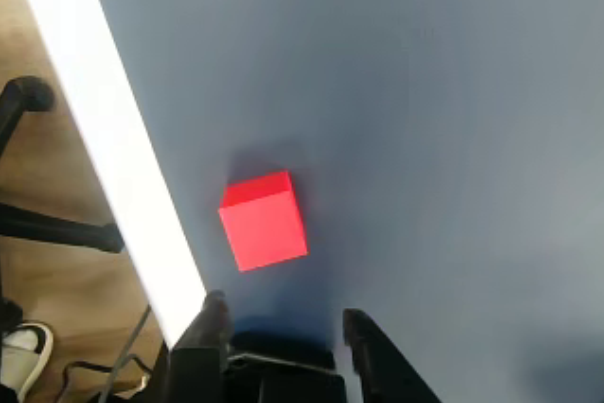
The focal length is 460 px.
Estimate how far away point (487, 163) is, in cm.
20.9
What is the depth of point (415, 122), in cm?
20.0
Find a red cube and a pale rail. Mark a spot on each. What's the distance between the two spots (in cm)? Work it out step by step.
Red cube: pixel (264, 220), depth: about 17.8 cm
Pale rail: pixel (99, 112), depth: about 19.1 cm
Gap across the image: about 8.1 cm
Depth gap = 19.1 - 17.8 = 1.3 cm
Distance = sqrt(gap across the image^2 + depth gap^2) = sqrt(8.1^2 + 1.3^2) = 8.2 cm
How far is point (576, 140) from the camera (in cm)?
20.8
